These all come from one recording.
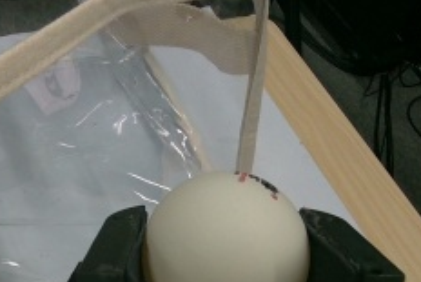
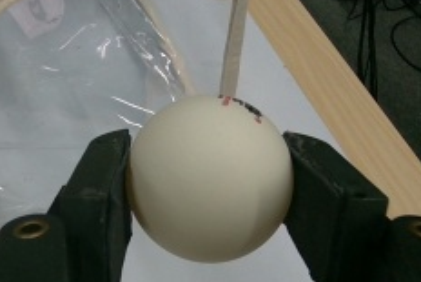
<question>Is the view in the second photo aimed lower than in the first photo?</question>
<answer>Yes</answer>
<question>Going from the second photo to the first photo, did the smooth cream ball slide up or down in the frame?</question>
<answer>Down</answer>
